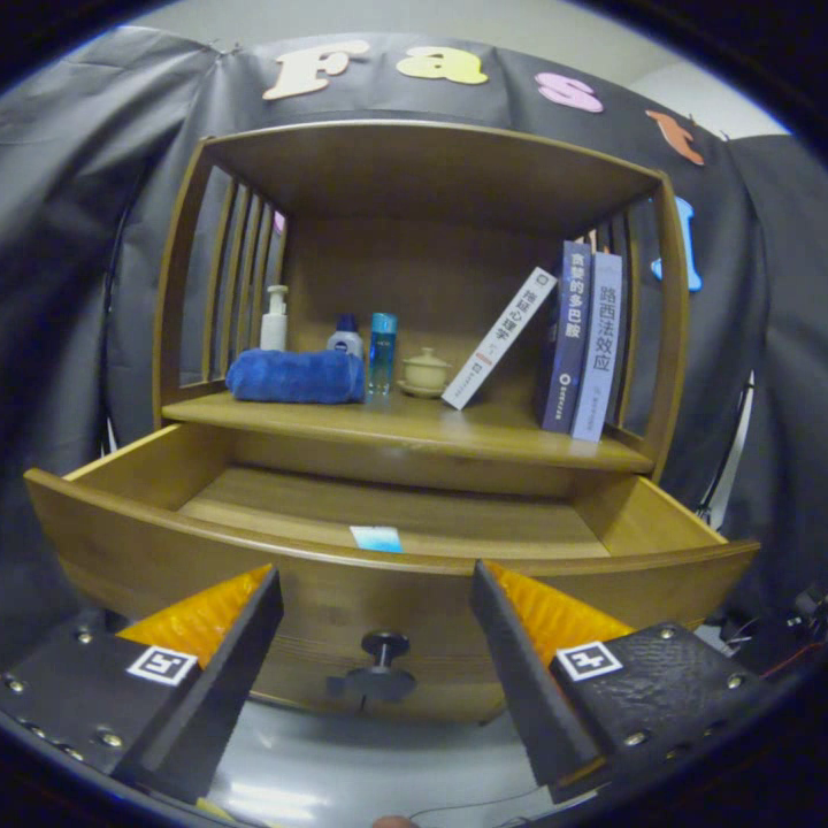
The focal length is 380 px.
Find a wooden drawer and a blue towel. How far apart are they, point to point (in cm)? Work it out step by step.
Wooden drawer: pixel (201, 504), depth ≈ 39.4 cm
Blue towel: pixel (273, 375), depth ≈ 42.1 cm
Offset across the image ≈ 19.0 cm
Depth offset = 42.1 - 39.4 = 2.7 cm
Total distance = √(offset across the image² + depth offset²) = √(19.0² + 2.7²) = 19.2 cm
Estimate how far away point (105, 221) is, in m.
0.51
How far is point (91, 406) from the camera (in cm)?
61.6
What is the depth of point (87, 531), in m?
0.17
